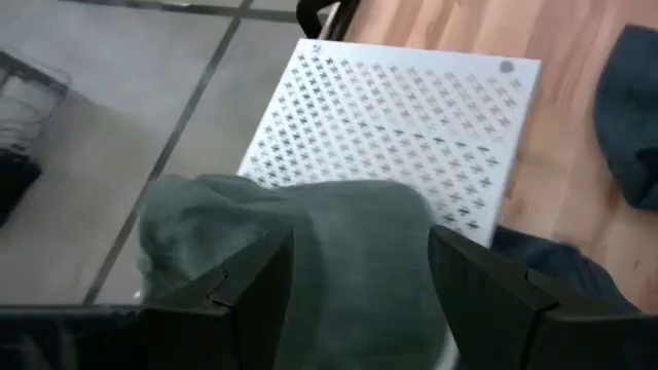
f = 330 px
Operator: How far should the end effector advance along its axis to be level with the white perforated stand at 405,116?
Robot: 0.173 meters.
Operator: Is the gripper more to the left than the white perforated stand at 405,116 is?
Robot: Yes.
